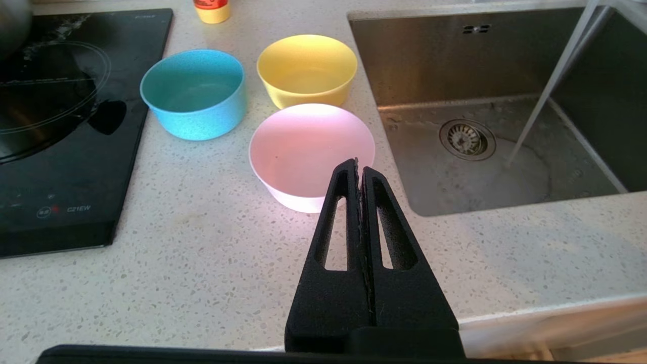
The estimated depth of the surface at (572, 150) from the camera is 686 millimetres.
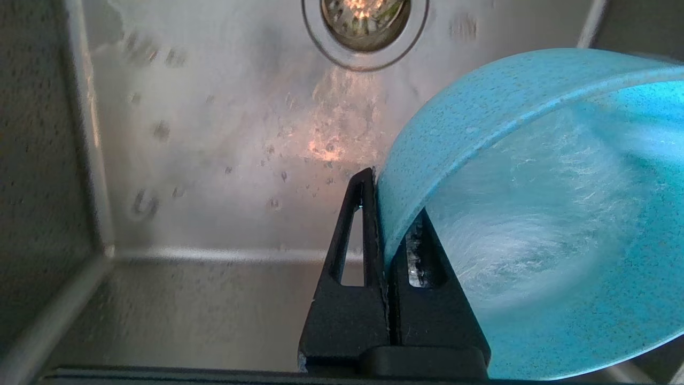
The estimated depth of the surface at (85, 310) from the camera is 295 millimetres.
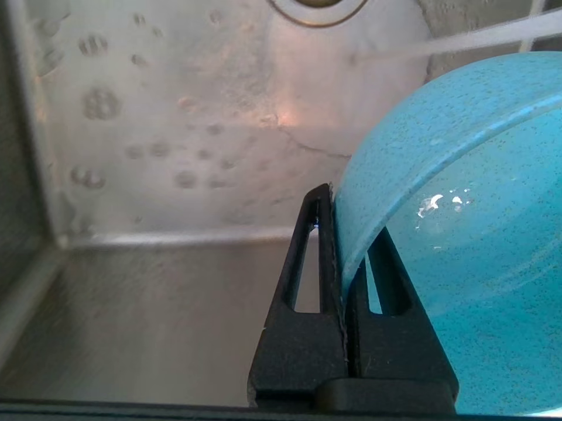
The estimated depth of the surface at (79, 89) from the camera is 344 millimetres.
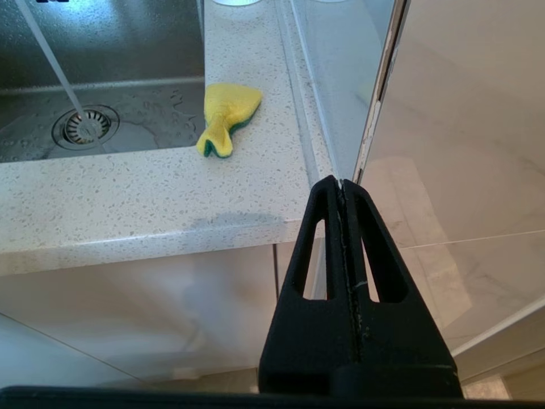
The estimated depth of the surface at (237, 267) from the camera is 356 millimetres.
